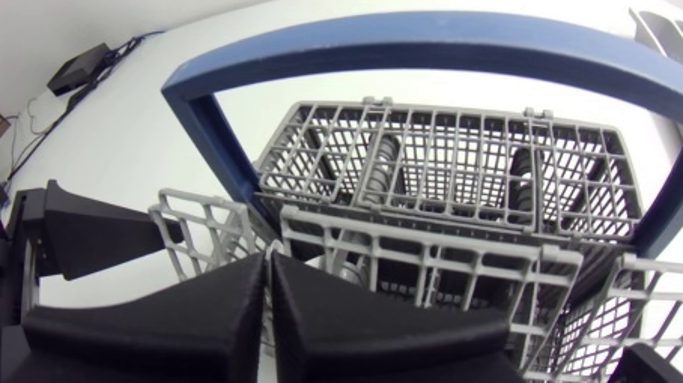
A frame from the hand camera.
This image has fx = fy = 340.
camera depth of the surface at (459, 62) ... 0.08 metres
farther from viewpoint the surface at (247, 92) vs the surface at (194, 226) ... the surface at (247, 92)
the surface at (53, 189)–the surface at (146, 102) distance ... 0.47 metres
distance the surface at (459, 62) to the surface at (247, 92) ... 0.42 metres
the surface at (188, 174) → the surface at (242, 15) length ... 0.41 metres
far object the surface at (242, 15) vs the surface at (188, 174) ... the surface at (242, 15)
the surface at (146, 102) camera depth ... 0.52 metres
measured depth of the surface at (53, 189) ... 0.13 metres
